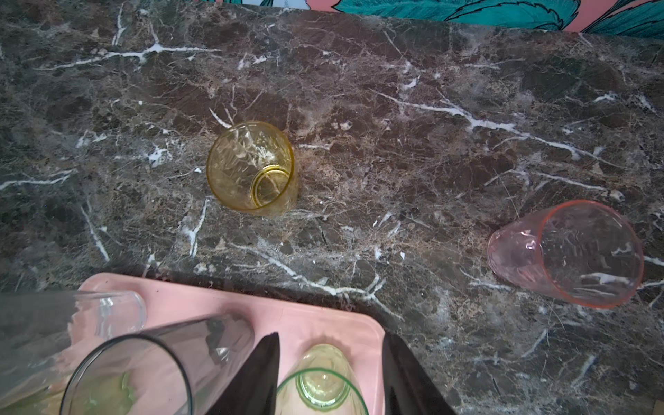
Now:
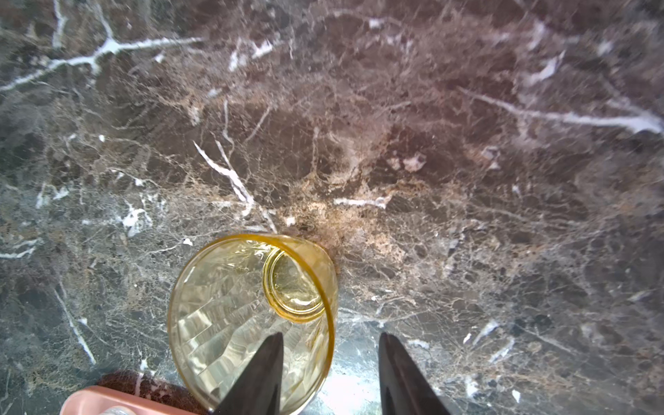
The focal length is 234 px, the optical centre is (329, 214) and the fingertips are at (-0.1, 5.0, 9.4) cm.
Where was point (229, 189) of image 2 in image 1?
[231, 137]
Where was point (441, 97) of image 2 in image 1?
[360, 92]
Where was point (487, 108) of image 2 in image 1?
[384, 99]
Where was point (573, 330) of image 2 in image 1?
[430, 215]
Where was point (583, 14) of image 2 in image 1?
[427, 60]
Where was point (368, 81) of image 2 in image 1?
[321, 81]
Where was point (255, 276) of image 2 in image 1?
[245, 189]
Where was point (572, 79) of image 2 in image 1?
[424, 88]
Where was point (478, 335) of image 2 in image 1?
[381, 221]
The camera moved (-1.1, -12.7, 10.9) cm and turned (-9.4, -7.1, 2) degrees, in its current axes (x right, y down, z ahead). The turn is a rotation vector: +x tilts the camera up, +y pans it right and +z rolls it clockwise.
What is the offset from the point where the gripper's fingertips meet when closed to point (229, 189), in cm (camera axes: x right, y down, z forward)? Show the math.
Same point in image 1: (231, 137)
Lens distortion: small, but non-square pixels can throw off triangulation
Depth by eye ≈ 21.0 cm
Right of the camera ≈ -8.9 cm
Down from the camera ≈ -2.1 cm
From the fingertips = (right, down, depth) − fingertips = (-8.9, -2.1, 21.0) − (-0.1, 5.0, 9.4) = (-8.8, -7.1, 11.6) cm
Is that point where the fingertips would close? no
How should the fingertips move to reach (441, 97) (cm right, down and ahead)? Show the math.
Same point in image 1: (360, 92)
Lens distortion: small, but non-square pixels can throw off triangulation
Depth by eye ≈ 18.0 cm
Right of the camera ≈ 8.7 cm
Down from the camera ≈ -8.5 cm
From the fingertips = (right, down, depth) − fingertips = (8.7, -8.5, 18.0) − (-0.1, 5.0, 9.4) = (8.8, -13.5, 8.6) cm
Is that point where the fingertips would close? no
